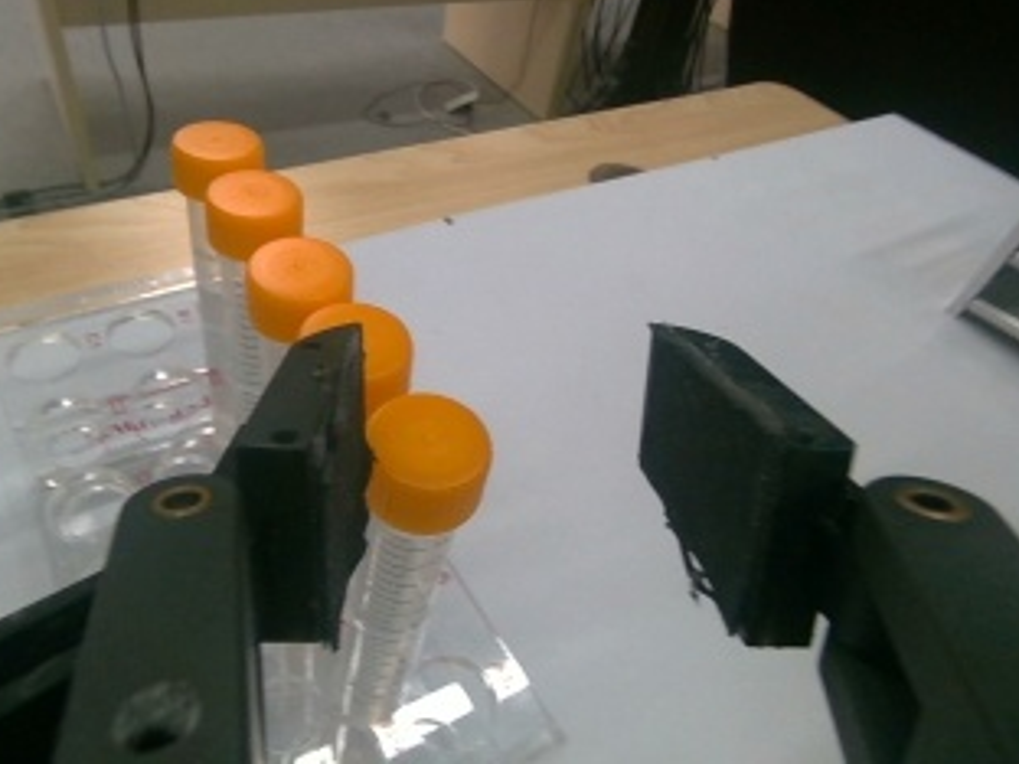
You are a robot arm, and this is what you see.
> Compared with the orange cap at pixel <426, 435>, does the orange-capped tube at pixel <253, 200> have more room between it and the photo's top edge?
No
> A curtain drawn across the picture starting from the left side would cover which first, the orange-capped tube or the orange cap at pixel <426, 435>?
The orange-capped tube
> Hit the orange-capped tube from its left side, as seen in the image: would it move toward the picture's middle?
Yes
